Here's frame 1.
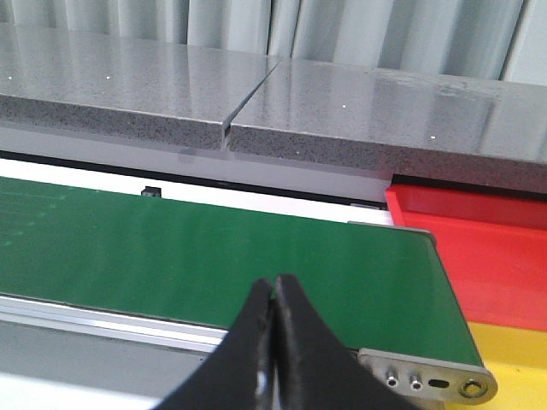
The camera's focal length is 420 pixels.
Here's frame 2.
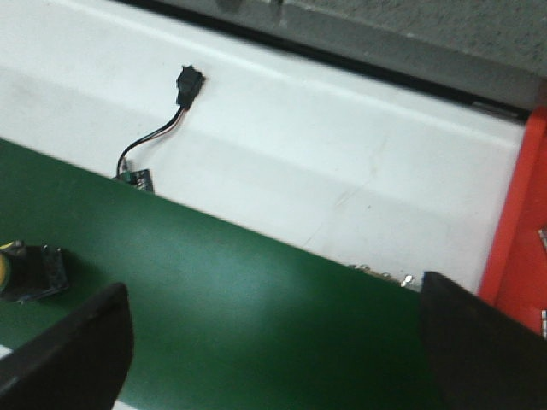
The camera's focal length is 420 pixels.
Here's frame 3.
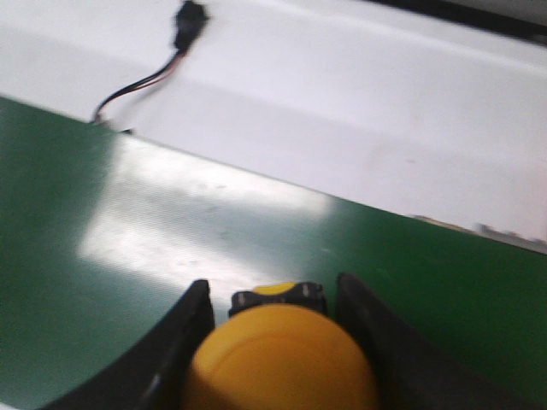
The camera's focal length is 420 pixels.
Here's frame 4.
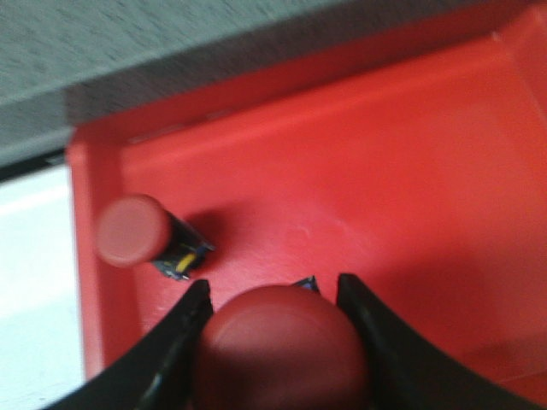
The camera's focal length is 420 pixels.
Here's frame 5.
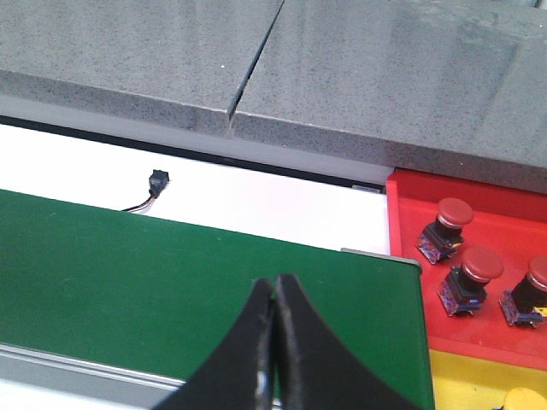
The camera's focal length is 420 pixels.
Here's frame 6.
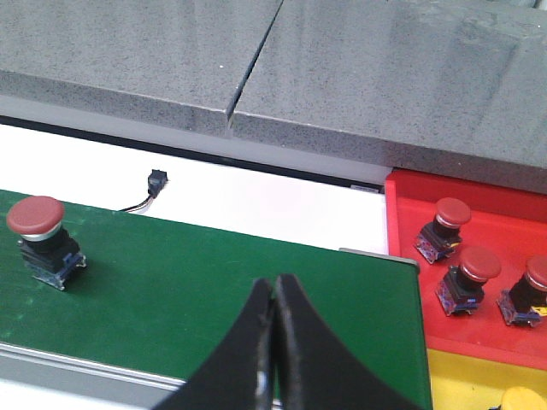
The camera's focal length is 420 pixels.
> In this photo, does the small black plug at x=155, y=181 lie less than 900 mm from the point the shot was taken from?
yes
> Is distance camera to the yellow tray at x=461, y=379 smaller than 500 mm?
yes
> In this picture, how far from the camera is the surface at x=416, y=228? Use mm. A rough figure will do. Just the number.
536
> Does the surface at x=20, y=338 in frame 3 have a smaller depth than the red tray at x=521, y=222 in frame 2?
yes
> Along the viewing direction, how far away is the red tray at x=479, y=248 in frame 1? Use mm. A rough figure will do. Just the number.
496
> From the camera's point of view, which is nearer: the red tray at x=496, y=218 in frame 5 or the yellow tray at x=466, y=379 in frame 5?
yellow tray
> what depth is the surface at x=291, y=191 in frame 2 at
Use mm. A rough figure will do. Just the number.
378
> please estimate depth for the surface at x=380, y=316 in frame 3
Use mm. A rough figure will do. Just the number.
88
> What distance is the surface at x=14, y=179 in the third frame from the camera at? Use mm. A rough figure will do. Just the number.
238
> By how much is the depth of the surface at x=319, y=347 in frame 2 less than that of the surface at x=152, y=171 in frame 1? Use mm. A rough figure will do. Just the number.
302
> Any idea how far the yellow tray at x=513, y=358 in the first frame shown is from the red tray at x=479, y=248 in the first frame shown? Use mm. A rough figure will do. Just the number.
181
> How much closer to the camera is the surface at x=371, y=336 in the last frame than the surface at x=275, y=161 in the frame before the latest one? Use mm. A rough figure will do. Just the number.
234
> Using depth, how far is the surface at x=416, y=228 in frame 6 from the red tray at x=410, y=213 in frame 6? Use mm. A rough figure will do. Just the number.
26
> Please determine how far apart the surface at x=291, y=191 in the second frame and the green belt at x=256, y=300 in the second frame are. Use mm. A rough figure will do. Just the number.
115
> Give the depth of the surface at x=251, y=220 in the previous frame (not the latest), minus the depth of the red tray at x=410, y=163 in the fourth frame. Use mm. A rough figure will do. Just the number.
256
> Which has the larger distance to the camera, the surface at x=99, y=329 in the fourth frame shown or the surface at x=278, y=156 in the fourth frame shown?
surface at x=278, y=156 in the fourth frame shown
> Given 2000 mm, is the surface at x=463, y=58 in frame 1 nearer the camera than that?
yes
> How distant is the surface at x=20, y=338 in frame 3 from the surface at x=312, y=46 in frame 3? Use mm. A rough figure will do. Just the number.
272
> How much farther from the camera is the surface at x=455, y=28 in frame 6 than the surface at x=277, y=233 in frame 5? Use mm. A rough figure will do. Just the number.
292
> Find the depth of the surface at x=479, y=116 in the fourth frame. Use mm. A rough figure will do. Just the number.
271
